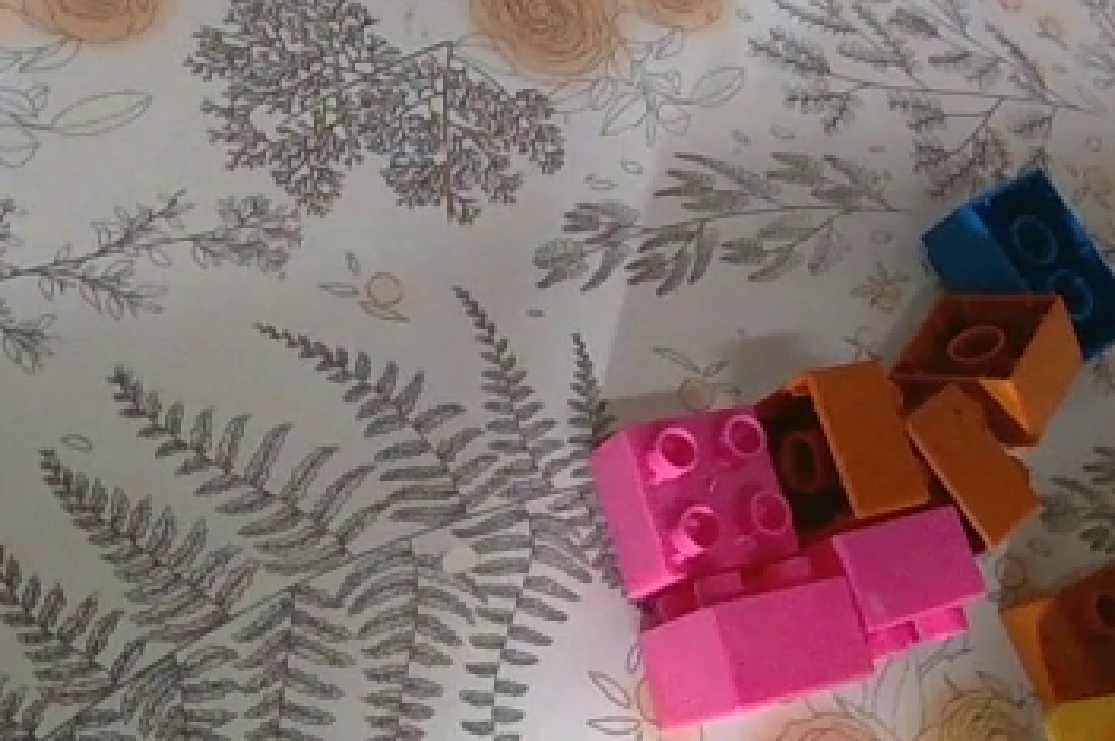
To reach the horizontal middle of the picture, the blue brick at (1008,242) must slide left.
Toward the orange-brown brick at (1107,631), the pink brick at (692,501) must move in the image in this vertical direction: down.
Relative to the orange brick at (951,432), the pink brick at (692,501) is on the left in the image.
In the frame, the orange-brown brick at (1107,631) relative to the pink brick at (692,501) is on the right.
The vertical direction in the picture that takes the orange-brown brick at (1107,631) to the orange brick at (951,432) is up.
In this shot, the vertical image direction of the blue brick at (1008,242) with respect to the orange-brown brick at (1107,631) is up.
